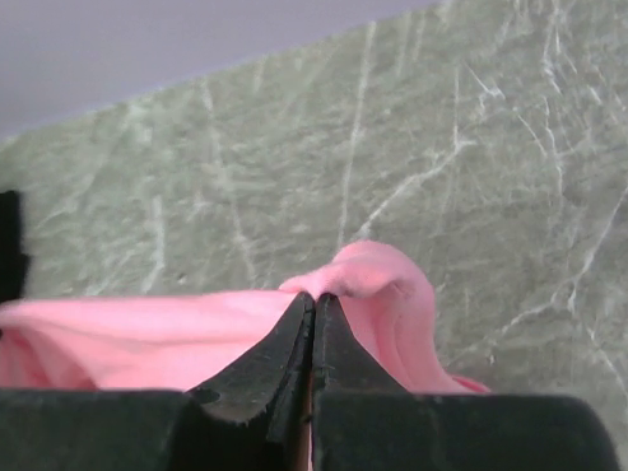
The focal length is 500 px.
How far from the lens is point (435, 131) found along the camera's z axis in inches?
21.71

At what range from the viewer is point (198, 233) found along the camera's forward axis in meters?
0.624

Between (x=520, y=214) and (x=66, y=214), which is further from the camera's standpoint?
(x=66, y=214)

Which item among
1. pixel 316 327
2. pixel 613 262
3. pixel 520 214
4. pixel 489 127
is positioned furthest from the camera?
pixel 489 127

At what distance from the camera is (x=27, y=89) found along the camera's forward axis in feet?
2.368

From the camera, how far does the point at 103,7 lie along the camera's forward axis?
1.949 ft

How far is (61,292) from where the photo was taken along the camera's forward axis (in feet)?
2.218

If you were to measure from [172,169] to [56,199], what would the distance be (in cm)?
19.6

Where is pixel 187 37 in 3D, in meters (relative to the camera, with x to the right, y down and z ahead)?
(-0.160, -0.252, 0.644)

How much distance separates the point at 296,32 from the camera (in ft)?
2.109

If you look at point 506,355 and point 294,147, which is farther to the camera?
point 294,147

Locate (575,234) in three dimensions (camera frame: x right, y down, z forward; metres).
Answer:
(0.251, -0.001, 0.468)

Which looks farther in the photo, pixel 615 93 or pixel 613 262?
pixel 615 93

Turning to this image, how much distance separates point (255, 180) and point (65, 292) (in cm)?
30.1

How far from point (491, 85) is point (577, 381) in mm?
318

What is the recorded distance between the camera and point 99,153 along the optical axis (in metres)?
0.726

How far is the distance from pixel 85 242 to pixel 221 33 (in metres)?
0.330

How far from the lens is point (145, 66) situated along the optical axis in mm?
688

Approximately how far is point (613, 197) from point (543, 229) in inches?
2.80

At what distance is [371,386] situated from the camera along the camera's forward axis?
3.15 inches

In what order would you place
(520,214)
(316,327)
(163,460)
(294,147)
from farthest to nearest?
(294,147) → (520,214) → (316,327) → (163,460)

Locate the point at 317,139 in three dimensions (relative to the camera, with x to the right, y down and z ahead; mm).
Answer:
(5, -115, 603)

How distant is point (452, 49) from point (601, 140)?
7.72 inches
